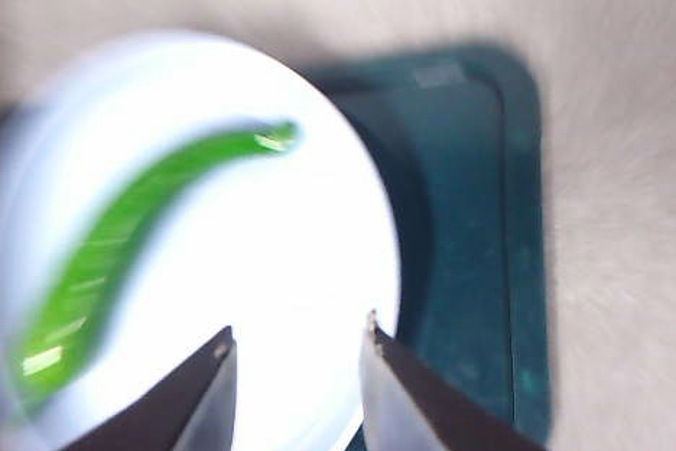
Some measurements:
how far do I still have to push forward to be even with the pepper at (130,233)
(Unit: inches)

5.9 in.

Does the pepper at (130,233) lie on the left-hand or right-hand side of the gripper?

Left.

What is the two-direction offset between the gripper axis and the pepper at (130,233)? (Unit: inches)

Left 2.9 in / down 1.4 in.

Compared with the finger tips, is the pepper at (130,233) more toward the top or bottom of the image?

Top.

